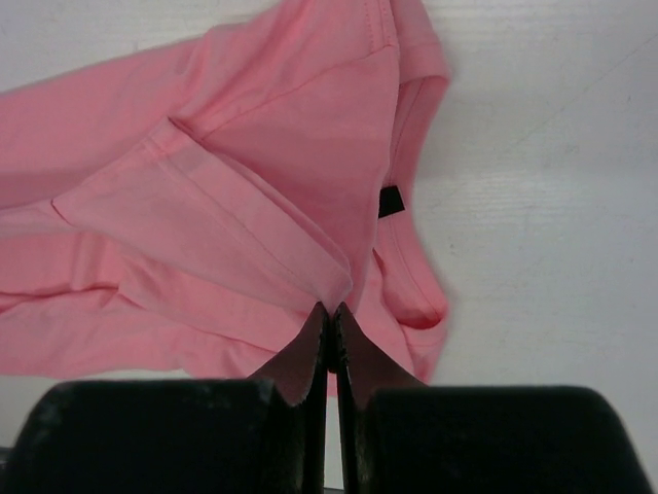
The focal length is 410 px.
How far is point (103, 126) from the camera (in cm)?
23.9
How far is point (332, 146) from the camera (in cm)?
21.7
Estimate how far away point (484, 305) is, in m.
0.257
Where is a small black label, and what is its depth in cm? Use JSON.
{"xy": [390, 201], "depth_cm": 22.8}
